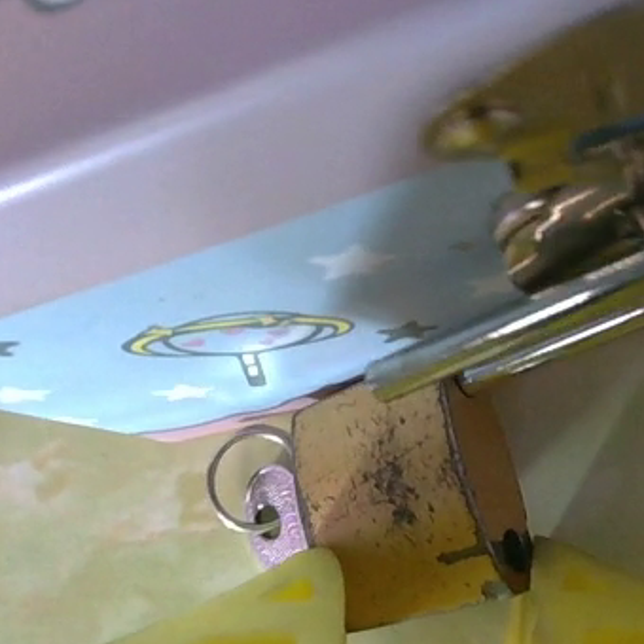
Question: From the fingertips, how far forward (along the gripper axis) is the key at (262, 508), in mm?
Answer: Roughly 18 millimetres.

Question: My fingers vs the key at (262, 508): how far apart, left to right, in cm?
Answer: Roughly 2.6 centimetres to the left for the key at (262, 508).

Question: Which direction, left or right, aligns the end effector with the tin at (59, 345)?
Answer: Left, no doubt.

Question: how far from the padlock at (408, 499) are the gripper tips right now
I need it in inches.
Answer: Close to 0.6 inches.

